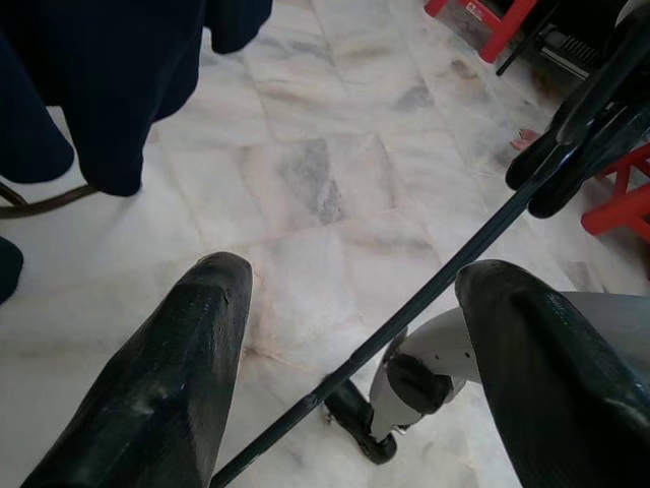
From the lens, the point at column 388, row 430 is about 73.1cm away.
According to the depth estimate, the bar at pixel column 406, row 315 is 24.8cm from the camera.
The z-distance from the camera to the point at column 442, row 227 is 106.7cm.
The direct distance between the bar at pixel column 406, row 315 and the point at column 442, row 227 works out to 86.0cm.
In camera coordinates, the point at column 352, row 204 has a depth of 101.6cm.
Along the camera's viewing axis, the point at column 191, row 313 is 6.7cm out.
